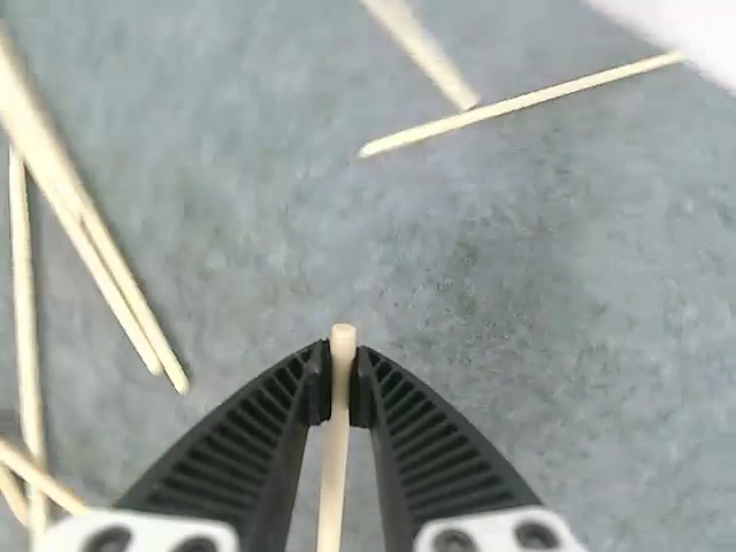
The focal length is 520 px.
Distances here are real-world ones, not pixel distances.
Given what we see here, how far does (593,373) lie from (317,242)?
16.0cm

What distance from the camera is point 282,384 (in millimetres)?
114

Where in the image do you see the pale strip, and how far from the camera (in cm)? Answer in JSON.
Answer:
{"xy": [651, 64], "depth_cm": 28.9}

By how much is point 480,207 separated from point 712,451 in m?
0.191

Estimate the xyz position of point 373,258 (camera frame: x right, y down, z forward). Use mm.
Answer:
(-3, -9, 247)

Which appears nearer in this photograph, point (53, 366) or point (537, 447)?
point (53, 366)

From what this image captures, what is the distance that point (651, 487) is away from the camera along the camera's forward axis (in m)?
0.279

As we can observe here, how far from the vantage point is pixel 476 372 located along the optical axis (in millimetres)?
258

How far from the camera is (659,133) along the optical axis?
290mm

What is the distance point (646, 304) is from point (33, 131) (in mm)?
304

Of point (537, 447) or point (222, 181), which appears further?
point (537, 447)

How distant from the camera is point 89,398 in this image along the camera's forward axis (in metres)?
0.215

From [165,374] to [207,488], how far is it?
6.10 inches

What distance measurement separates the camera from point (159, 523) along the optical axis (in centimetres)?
7.3

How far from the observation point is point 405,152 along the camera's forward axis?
0.252 m

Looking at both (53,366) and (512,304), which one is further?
(512,304)

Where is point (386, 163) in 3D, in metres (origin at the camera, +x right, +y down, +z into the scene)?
(0.003, -0.054, 0.249)

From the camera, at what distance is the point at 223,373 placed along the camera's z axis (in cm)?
22.9
